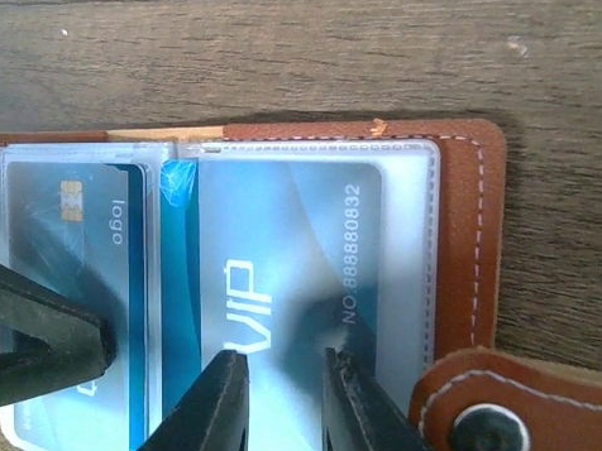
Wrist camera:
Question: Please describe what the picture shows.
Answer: The picture shows an open brown card holder with clear plastic sleeves containing blue-grey cards, resting on a wooden surface, with dark gripper fingers in the foreground.

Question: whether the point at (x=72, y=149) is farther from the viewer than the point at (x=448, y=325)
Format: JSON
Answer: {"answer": true}

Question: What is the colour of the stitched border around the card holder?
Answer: Brown

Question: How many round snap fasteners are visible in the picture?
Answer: There is one round snap fastener visible.

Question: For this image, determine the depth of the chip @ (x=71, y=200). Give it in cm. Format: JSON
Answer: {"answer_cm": 13.0}

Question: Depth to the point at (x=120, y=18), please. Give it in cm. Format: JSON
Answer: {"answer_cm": 13.2}

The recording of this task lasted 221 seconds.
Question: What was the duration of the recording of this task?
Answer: 221 seconds

